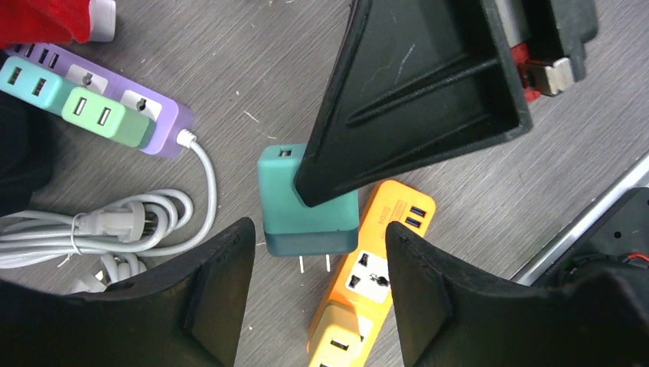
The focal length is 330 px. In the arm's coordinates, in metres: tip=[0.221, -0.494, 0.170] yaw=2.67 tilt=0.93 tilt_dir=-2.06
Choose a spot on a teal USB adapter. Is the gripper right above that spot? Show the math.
Teal USB adapter: at (27, 82)
Where the gripper would land: (318, 225)
Gap right in the image ≈ -0.196 m
Gap up in the image ≈ 0.093 m
Image right, in the arm's axes = (cos(yaw), sin(yaw)) = (cos(2.67), sin(2.67)) = (-0.891, 0.454)
Image up, in the arm's axes = (-sin(yaw), cos(yaw)) = (-0.454, -0.891)
Move = gap right × image right + gap up × image up = -0.196 × (-0.891, 0.454) + 0.093 × (-0.454, -0.891) = (0.132, -0.172) m
New position = tip + move = (0.221, -0.494) + (0.132, -0.172) = (0.353, -0.666) m
Length of the move = √(0.132² + (-0.172)²) = 0.217 m
Lined up (within 0.02 m)? 0.217 ≥ 0.02, so no
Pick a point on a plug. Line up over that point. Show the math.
Plug: at (100, 115)
Where the gripper would land: (318, 225)
Gap right in the image ≈ -0.146 m
Gap up in the image ≈ 0.070 m
Image right, in the arm's axes = (cos(yaw), sin(yaw)) = (cos(2.67), sin(2.67)) = (-0.891, 0.454)
Image up, in the arm's axes = (-sin(yaw), cos(yaw)) = (-0.454, -0.891)
Move = gap right × image right + gap up × image up = -0.146 × (-0.891, 0.454) + 0.070 × (-0.454, -0.891) = (0.098, -0.129) m
New position = tip + move = (0.221, -0.494) + (0.098, -0.129) = (0.319, -0.623) m
Length of the move = √(0.098² + (-0.129)²) = 0.162 m
Lined up before the move (within 0.02 m)? 0.162 ≥ 0.02, so no
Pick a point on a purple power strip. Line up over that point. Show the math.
Purple power strip: at (172, 116)
Where the gripper would land: (318, 225)
Gap right in the image ≈ -0.118 m
Gap up in the image ≈ 0.081 m
Image right, in the arm's axes = (cos(yaw), sin(yaw)) = (cos(2.67), sin(2.67)) = (-0.891, 0.454)
Image up, in the arm's axes = (-sin(yaw), cos(yaw)) = (-0.454, -0.891)
Move = gap right × image right + gap up × image up = -0.118 × (-0.891, 0.454) + 0.081 × (-0.454, -0.891) = (0.068, -0.126) m
New position = tip + move = (0.221, -0.494) + (0.068, -0.126) = (0.289, -0.620) m
Length of the move = √(0.068² + (-0.126)²) = 0.143 m
Lined up before the move (within 0.02 m)? 0.143 ≥ 0.02, so no
